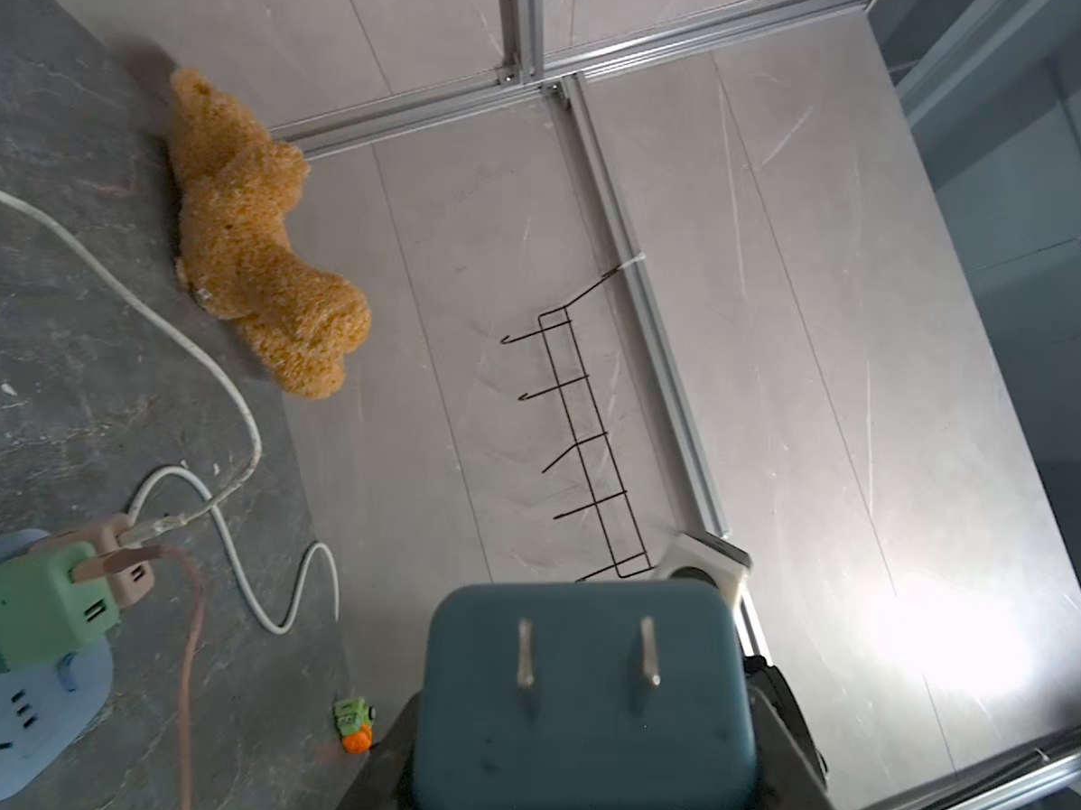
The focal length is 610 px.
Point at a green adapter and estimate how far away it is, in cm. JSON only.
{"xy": [25, 615], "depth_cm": 25.3}
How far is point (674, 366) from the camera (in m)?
0.795
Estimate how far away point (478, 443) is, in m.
0.802
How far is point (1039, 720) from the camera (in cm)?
78.0
